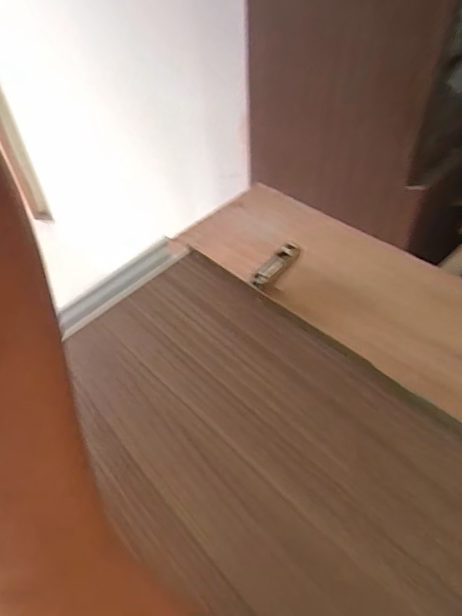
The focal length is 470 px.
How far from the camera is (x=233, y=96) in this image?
613 mm

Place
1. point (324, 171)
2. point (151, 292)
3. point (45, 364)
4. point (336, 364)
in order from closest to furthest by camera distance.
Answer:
point (45, 364) → point (336, 364) → point (151, 292) → point (324, 171)

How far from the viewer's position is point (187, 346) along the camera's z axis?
362 mm

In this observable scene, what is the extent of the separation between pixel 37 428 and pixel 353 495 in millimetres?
183

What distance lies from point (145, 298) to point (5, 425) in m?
0.203

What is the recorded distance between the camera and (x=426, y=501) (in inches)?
10.89

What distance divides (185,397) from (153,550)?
10.0 cm

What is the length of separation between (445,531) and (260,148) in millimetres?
601

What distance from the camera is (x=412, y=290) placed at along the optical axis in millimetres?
433

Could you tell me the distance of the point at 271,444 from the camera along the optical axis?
1.001 feet

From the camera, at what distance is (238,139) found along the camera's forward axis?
2.335ft

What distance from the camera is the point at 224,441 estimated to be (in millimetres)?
309

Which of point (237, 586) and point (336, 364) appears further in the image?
point (336, 364)

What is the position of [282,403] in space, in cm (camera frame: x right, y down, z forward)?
(3.5, 6.5, 32.3)

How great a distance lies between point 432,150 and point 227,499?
513 mm

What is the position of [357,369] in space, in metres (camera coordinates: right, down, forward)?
(0.089, 0.043, 0.332)

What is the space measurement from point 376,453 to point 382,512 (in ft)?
0.117

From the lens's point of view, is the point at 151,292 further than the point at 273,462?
Yes

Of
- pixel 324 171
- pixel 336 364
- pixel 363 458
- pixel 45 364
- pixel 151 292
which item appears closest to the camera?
pixel 45 364

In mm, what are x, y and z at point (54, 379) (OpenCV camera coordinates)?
(-87, 35, 233)

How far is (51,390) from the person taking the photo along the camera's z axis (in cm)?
22.8

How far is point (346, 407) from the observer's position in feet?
1.042

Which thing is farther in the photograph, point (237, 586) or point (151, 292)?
point (151, 292)
